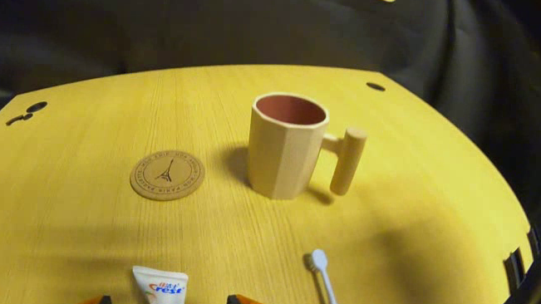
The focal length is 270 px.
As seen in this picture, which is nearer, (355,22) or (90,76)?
(90,76)

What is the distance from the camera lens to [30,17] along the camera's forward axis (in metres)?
0.34

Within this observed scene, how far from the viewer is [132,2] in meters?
0.44

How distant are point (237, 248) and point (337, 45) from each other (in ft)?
2.15

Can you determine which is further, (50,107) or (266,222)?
(50,107)

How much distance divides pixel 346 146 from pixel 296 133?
2.10 inches

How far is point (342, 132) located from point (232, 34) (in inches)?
14.22

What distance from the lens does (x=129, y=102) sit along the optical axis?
1.492ft

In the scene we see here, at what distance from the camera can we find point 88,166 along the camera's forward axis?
0.29 meters

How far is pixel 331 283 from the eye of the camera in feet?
0.73

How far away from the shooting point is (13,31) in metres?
0.34

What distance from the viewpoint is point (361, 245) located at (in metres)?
0.27

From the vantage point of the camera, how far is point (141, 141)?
13.95 inches

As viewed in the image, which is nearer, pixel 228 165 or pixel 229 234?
pixel 229 234

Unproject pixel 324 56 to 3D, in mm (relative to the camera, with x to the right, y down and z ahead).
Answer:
(168, -293, 687)

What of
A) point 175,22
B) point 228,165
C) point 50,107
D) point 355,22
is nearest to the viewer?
point 228,165

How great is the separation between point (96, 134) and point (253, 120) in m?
0.27

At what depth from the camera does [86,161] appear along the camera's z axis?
29.8 cm

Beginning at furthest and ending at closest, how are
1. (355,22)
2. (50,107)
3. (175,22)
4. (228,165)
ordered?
(355,22)
(175,22)
(50,107)
(228,165)

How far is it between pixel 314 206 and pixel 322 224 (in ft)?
0.09

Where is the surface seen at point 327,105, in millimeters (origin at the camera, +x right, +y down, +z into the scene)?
(123, -107, 539)

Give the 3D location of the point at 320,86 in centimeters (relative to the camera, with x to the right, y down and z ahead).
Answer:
(12.9, -17.5, 62.3)

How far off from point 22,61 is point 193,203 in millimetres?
610
